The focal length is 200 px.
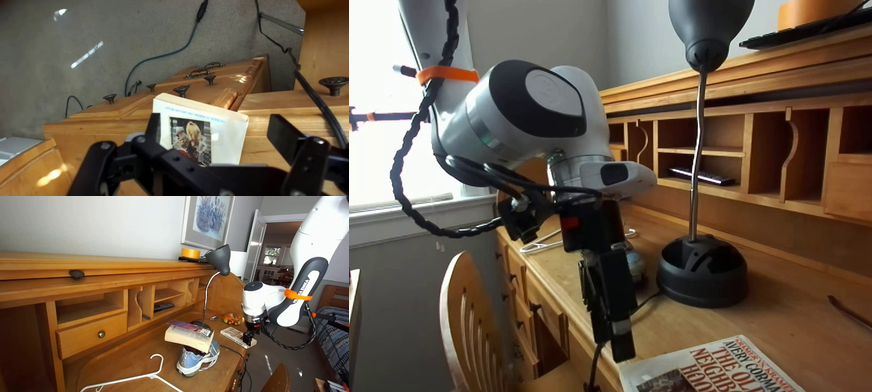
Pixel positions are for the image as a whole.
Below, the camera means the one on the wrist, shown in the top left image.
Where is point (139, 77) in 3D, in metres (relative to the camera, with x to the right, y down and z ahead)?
(-0.224, -0.136, 1.244)

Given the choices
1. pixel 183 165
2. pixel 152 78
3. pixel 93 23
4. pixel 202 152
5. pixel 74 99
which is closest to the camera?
pixel 183 165

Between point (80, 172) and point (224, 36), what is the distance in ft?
3.063

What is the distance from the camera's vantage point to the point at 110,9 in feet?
3.910

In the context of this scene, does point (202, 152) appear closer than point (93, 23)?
Yes

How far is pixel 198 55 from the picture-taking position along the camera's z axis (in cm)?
101.3

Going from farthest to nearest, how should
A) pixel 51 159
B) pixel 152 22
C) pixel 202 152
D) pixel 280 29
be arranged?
pixel 152 22, pixel 280 29, pixel 51 159, pixel 202 152

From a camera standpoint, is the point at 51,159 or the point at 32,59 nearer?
the point at 51,159

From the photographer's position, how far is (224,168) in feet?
0.309

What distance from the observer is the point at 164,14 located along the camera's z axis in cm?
103.3

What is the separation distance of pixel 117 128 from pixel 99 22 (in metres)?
1.158

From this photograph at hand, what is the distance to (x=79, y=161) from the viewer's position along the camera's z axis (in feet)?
1.278

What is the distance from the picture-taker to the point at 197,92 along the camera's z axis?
39.7cm

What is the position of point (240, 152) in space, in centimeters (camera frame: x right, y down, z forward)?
(6.5, 5.5, 20.3)

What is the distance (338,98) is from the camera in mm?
232

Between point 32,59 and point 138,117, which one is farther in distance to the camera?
point 32,59

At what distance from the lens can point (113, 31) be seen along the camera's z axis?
4.039 ft

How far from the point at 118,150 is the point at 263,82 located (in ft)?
2.078

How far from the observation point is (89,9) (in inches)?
50.11

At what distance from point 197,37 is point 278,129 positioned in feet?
2.967

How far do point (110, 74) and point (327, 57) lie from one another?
3.957 feet

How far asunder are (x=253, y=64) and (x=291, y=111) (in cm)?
52.1

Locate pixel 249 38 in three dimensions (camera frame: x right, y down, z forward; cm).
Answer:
(32.1, -26.4, 87.9)
